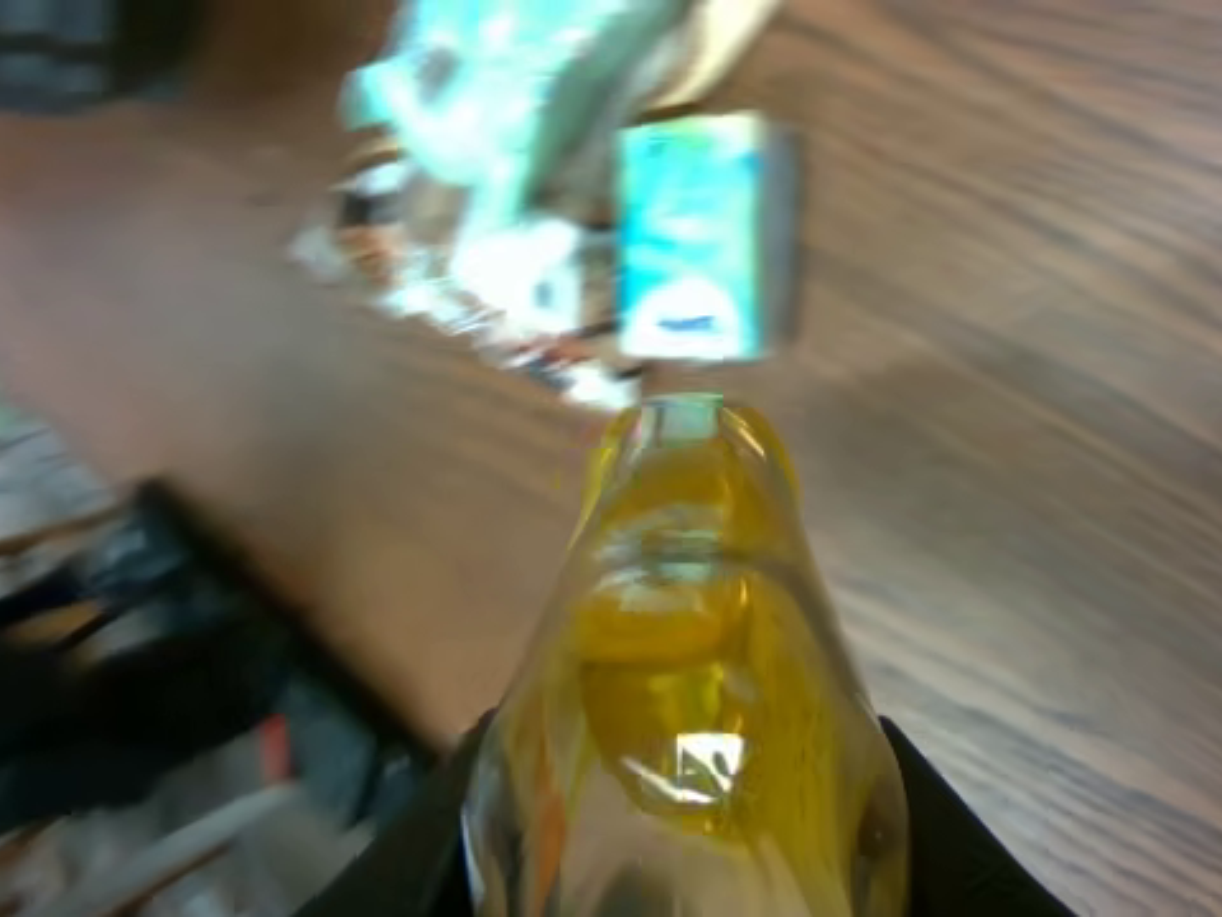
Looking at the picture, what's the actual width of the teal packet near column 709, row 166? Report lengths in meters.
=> approx. 0.056 m
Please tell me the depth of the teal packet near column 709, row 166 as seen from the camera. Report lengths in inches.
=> approx. 10.0 in
